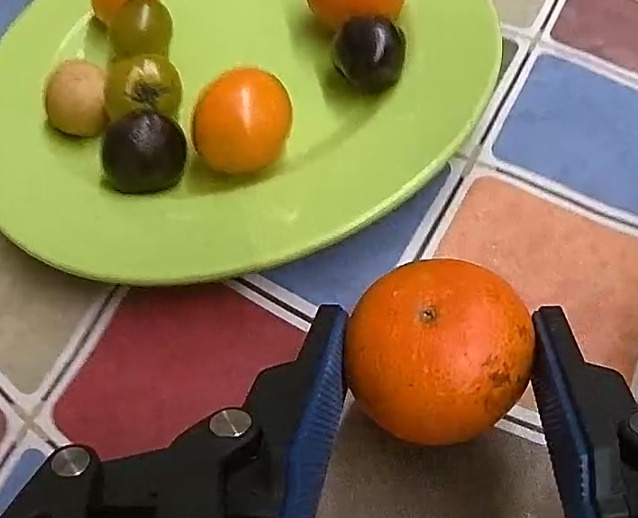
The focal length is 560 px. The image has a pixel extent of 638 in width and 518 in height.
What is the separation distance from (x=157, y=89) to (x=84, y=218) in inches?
1.95

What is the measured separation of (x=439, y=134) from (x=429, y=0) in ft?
0.26

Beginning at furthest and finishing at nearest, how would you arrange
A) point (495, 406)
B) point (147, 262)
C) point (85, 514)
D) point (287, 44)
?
point (287, 44) > point (147, 262) > point (495, 406) > point (85, 514)

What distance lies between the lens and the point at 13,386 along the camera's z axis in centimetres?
15.5

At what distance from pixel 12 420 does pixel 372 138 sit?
0.15m

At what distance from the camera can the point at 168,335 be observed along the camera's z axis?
16.0 centimetres

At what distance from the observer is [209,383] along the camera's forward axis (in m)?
0.15

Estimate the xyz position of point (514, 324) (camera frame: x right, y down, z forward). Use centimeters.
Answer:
(3.8, 1.4, 10.5)

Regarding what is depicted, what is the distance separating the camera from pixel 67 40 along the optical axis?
0.22 metres

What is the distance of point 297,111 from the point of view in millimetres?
192

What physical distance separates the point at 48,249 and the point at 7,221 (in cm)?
2.3

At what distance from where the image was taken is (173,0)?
23.4cm

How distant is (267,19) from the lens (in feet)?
0.73

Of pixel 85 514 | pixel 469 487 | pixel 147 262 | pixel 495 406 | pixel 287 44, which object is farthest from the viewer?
pixel 287 44

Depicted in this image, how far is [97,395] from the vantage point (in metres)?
0.15

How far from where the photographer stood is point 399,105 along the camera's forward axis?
0.18 metres

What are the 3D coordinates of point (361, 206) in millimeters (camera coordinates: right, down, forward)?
(12, -14, 151)

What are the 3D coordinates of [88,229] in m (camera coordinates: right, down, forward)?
(-0.071, -0.007, 0.161)

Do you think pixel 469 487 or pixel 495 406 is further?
pixel 469 487

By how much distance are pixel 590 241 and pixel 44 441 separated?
0.18 m

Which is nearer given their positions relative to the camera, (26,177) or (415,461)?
(415,461)

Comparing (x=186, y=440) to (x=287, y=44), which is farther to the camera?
(x=287, y=44)
